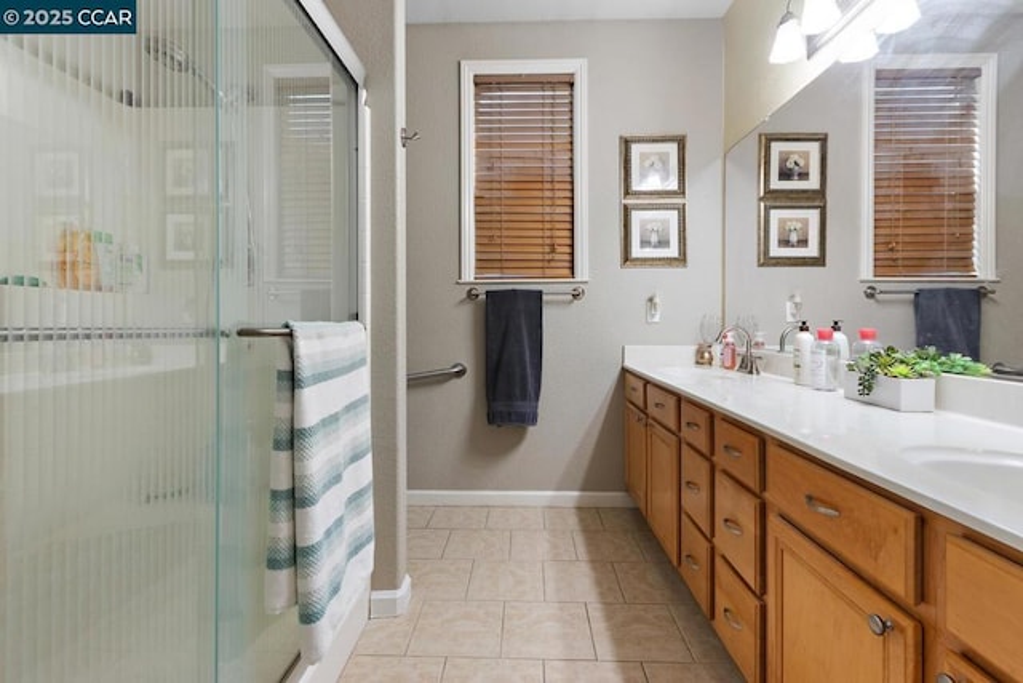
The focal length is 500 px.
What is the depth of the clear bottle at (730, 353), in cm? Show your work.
Edges: (729, 331), (729, 370)
True size ≈ 19.4 cm
Size in the image = 370 - 331 = 39 px
Distance = focal length · true size / size in the image = 500 · 19.4 / 39 = 248.7 cm
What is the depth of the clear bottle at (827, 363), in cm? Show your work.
Edges: (826, 327), (824, 390)
True size ≈ 22.4 cm
Size in the image = √((826 - 824)² + (390 - 327)²) = 63 px
Distance = focal length · true size / size in the image = 500 · 22.4 / 63 = 177.8 cm
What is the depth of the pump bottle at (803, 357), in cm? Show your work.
Edges: (805, 320), (800, 385)
True size ≈ 24.6 cm
Size in the image = √((805 - 800)² + (385 - 320)²) = 65 px
Distance = focal length · true size / size in the image = 500 · 24.6 / 65 = 189.2 cm
